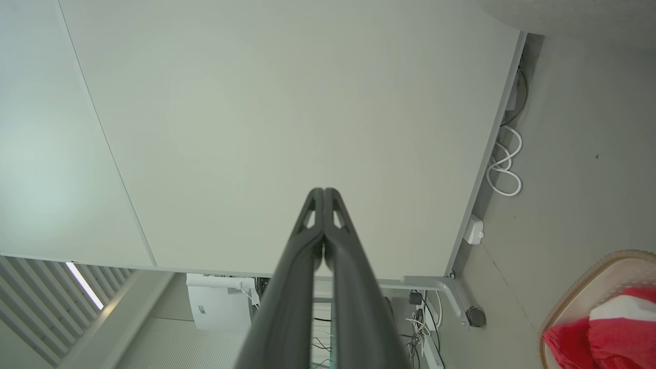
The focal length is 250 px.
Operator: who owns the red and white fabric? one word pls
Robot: Unknown
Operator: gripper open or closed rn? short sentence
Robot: The gripper is closed, with its fingertips together.
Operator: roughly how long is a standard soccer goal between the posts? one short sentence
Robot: A standard soccer goal is about 7.3 m wide between the posts.
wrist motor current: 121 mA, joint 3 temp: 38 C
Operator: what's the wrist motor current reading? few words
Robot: 121 mA
Operator: dist the basket @ column 590, row 287 to point column 381, row 100? No need to be exact. Tell me briefly.
Robot: It's about 55 cm.
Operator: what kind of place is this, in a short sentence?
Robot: It's an indoor room with a plain grey floor and a big pale panel.
Operator: depth from camera for the basket @ column 590, row 287
No need to be exact. Tell me briefly.
Robot: The depth is 34 cm.
Operator: Please estimate how far point column 240, row 311 lies from point column 419, row 330. No need to be exact. Tell me briefly.
Robot: 98 cm or so.
